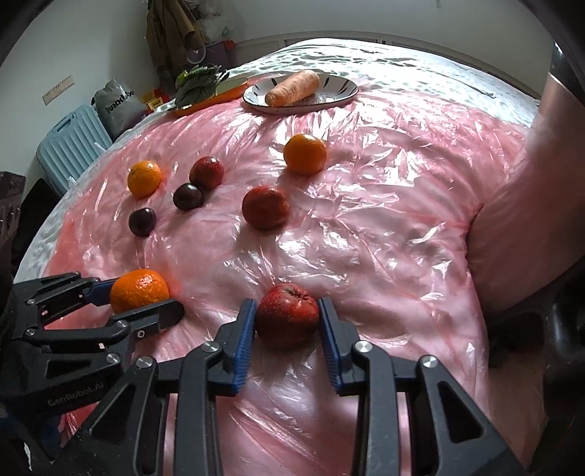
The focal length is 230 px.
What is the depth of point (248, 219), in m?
0.16
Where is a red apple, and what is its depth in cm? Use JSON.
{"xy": [287, 319], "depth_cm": 10.0}
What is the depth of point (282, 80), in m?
0.36
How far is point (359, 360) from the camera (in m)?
0.07
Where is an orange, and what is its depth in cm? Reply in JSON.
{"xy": [139, 289], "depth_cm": 11.9}
